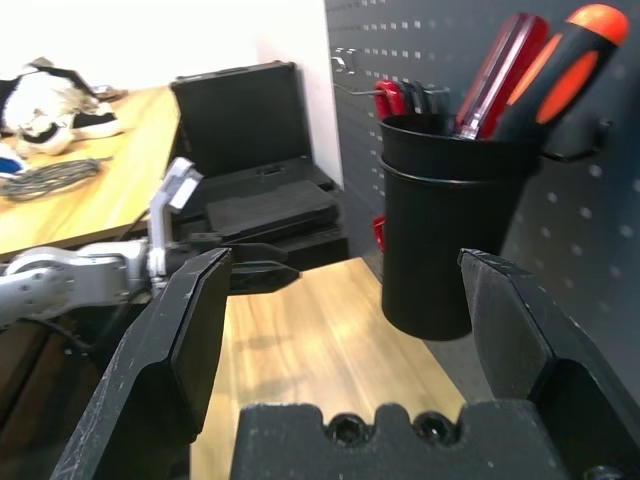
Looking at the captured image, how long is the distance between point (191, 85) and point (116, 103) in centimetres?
86.1

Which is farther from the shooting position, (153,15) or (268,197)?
(153,15)

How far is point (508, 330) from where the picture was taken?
0.310 ft

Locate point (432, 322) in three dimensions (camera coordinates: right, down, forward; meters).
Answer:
(0.067, 0.048, 0.226)

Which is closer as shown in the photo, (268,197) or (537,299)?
(537,299)

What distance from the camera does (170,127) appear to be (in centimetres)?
131.1

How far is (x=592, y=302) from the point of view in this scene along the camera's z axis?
231 millimetres

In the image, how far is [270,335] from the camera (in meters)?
0.544

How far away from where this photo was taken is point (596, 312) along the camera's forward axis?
229 mm

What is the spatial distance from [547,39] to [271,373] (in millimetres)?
425

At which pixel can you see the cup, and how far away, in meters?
(450, 230), 0.196 meters

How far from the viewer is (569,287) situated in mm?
245

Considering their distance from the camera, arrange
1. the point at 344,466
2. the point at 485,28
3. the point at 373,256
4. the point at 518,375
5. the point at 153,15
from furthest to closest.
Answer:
the point at 153,15, the point at 373,256, the point at 485,28, the point at 518,375, the point at 344,466

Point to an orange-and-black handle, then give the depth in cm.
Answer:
[560,60], 16.4 cm

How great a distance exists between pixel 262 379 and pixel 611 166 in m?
0.408

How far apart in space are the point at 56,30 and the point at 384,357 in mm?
2093

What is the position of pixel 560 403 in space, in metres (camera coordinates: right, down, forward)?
(0.049, 0.033, 0.079)

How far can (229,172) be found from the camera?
1.498 metres

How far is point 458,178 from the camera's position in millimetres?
182
